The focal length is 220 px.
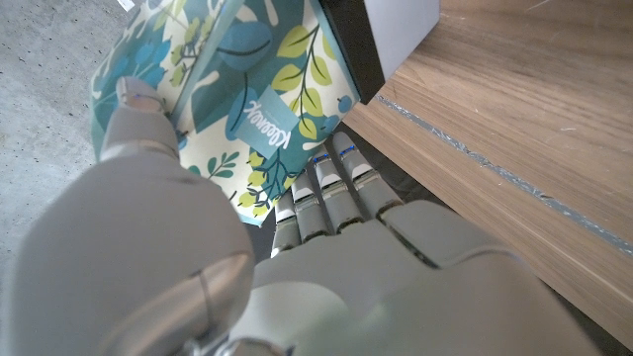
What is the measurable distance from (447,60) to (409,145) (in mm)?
224

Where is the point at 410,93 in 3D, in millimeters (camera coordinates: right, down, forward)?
(125, -104, 278)

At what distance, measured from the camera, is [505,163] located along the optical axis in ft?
0.765

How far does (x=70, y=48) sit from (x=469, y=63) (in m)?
1.175

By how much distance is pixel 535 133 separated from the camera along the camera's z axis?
0.179 meters

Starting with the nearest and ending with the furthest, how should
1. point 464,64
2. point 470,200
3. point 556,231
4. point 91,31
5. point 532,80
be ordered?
point 532,80 < point 464,64 < point 556,231 < point 470,200 < point 91,31

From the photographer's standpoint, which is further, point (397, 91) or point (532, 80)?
point (397, 91)

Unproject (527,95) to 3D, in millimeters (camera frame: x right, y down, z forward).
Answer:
(156, -58, 160)

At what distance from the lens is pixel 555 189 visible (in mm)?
207

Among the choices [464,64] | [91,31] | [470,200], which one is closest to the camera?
[464,64]

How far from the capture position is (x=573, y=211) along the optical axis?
211mm

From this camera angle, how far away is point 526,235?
1.031ft

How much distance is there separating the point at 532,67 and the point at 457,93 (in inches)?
2.82

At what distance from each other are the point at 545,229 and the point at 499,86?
0.206 m

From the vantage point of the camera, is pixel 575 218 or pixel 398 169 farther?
pixel 398 169

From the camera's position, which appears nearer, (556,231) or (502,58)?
(502,58)

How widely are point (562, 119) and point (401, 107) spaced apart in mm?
188

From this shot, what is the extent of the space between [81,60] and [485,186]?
1.242 meters

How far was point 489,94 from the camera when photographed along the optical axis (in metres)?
0.186

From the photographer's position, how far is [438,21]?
17.3 cm

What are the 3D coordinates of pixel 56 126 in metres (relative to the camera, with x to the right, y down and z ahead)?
(-0.997, -0.206, 0.868)

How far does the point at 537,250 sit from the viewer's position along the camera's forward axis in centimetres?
32.3

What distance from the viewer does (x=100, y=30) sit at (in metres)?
0.769
